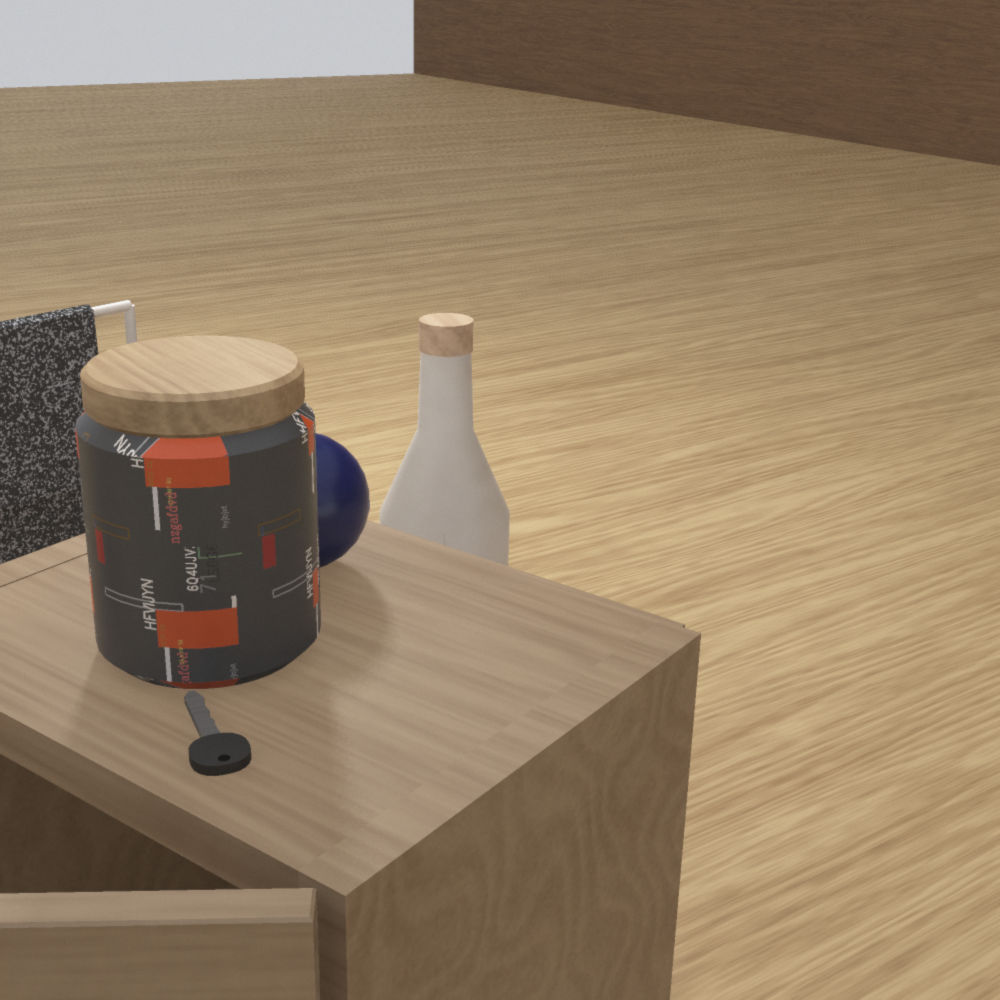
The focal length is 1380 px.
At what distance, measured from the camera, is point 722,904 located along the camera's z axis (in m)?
0.768

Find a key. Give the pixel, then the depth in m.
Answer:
(214, 743), 0.435 m

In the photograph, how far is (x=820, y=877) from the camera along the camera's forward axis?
2.600 ft

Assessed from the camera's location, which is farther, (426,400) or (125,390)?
(426,400)

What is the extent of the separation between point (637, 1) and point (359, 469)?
169.69 inches

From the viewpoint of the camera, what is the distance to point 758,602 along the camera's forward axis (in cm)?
112.6

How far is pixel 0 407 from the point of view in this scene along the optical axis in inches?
32.43

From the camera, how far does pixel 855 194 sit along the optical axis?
3.060m

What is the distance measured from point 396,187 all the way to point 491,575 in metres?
2.558

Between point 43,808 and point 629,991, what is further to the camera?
point 43,808

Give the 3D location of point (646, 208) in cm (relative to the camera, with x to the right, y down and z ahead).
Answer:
(30.2, -60.0, 283.6)

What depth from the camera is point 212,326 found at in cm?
189.4

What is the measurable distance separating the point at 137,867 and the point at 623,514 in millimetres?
728

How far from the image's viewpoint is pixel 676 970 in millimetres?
718

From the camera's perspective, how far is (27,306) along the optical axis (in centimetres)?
197.3

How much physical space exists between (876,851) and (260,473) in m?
0.523

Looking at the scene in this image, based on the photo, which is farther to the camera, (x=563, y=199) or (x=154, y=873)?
(x=563, y=199)

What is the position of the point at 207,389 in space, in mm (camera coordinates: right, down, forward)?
(-93, -35, 438)
